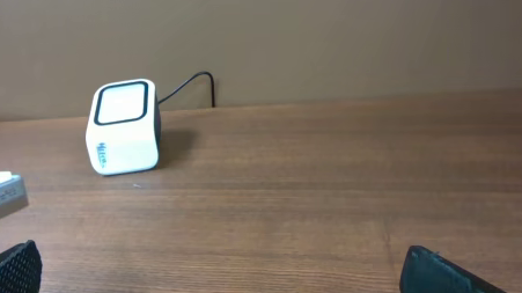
Q: Quick check: fingertips to the white barcode scanner, along the approach axis, how far?
A: Close to 36 centimetres.
Q: Determine the left-right offset of the white barcode scanner from the fingertips.
A: I'd say 13 centimetres to the left.
